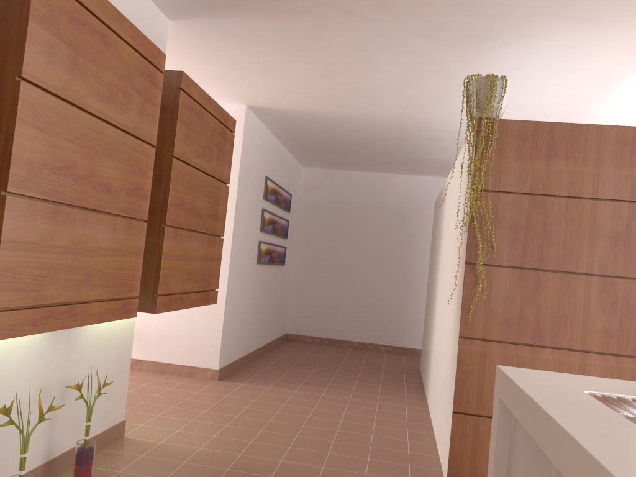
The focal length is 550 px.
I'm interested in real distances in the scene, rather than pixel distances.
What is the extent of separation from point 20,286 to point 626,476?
5.38 ft

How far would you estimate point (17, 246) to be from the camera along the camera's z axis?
165 cm

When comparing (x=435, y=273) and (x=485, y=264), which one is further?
(x=435, y=273)

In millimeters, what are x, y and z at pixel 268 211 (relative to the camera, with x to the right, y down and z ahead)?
(-555, -300, 6113)

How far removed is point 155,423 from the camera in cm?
353

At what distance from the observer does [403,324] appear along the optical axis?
7633mm

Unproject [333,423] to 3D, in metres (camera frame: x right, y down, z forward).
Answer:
(0.11, 1.32, 3.93)

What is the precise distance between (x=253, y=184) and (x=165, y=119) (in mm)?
2787

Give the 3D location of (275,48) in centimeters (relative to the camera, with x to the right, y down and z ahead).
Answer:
(-28, -125, 361)

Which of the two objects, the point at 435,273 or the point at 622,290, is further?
the point at 435,273

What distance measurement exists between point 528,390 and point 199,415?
8.83 feet

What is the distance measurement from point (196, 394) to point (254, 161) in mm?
2292

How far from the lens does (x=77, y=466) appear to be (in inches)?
97.8

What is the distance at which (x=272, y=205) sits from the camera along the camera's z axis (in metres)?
6.35

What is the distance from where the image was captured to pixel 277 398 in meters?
4.48

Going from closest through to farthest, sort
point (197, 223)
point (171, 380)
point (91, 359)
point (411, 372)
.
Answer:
1. point (91, 359)
2. point (197, 223)
3. point (171, 380)
4. point (411, 372)

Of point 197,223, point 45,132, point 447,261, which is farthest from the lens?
point 447,261

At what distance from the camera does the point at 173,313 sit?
5.00 m

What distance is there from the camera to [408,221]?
304 inches

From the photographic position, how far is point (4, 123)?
63.4 inches

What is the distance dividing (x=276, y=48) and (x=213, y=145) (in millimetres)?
863

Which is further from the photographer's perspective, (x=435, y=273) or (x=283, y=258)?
(x=283, y=258)

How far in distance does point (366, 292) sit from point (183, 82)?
17.7ft
